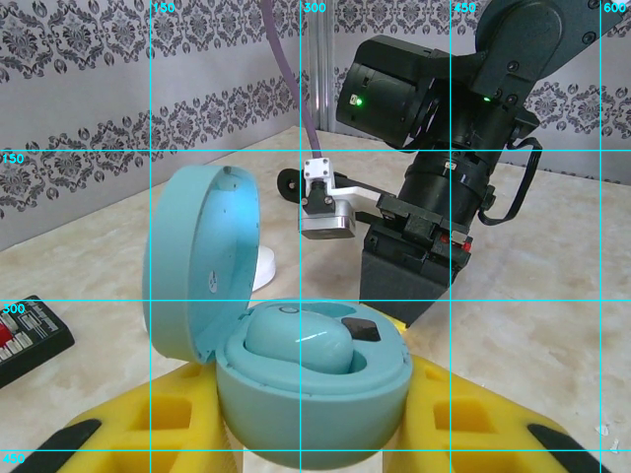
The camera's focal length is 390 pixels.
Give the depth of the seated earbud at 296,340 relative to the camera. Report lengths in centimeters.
7.1 cm

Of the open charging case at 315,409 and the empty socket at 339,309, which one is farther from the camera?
the empty socket

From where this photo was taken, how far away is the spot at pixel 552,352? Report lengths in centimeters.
28.4 cm

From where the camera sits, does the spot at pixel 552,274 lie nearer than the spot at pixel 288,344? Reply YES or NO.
NO

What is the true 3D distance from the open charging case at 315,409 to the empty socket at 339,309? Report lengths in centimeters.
4.6 cm

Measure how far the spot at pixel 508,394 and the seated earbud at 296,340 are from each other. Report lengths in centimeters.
24.5 cm

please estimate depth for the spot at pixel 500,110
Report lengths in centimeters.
26.8 cm

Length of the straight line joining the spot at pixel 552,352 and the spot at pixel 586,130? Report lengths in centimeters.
46.1 cm

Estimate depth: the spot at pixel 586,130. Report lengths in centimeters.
58.6 cm

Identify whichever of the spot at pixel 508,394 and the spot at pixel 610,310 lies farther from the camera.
the spot at pixel 610,310

